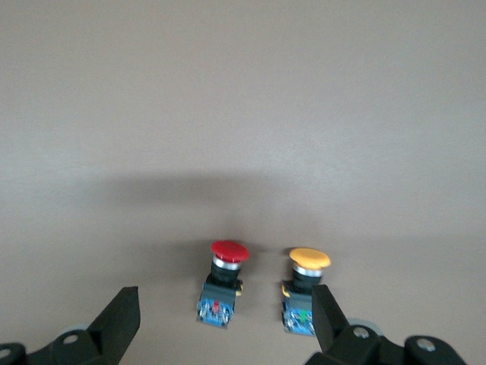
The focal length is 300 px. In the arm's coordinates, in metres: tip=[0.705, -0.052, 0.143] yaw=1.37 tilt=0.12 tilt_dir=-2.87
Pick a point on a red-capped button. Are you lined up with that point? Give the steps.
Red-capped button: pixel (228, 251)
Spot straight below the gripper: (240, 239)
Error right in the image: about -0.010 m
Error up in the image: about -0.007 m
Image right, in the arm's axes = (cos(yaw), sin(yaw)) = (cos(1.37), sin(1.37)) = (0.199, 0.980)
Image up, in the arm's axes = (-sin(yaw), cos(yaw)) = (-0.980, 0.199)
Move = error right * image right + error up * image up = -0.010 * (0.199, 0.980) + (-0.007) * (-0.980, 0.199) = (0.005, -0.011) m
Goal = tip + move = (0.705, -0.052) + (0.005, -0.011) = (0.710, -0.063) m
Length of the move = sqrt(0.005^2 + (-0.011)^2) = 0.012 m
Lined up (within 0.02 m)? 0.012 < 0.02, so yes
